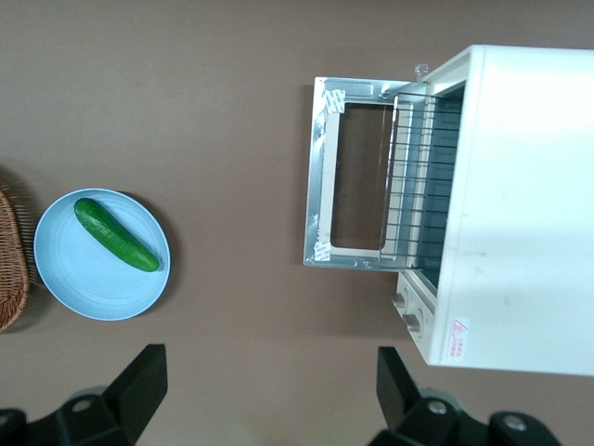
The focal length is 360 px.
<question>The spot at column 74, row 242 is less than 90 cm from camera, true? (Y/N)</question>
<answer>Y</answer>
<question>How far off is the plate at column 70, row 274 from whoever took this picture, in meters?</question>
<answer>0.612</answer>
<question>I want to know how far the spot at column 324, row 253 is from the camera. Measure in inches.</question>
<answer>22.7</answer>
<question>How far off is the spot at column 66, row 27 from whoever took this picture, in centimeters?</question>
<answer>54.4</answer>
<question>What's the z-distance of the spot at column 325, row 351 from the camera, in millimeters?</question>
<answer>643</answer>
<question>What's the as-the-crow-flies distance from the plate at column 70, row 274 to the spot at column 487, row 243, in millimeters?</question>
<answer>645</answer>
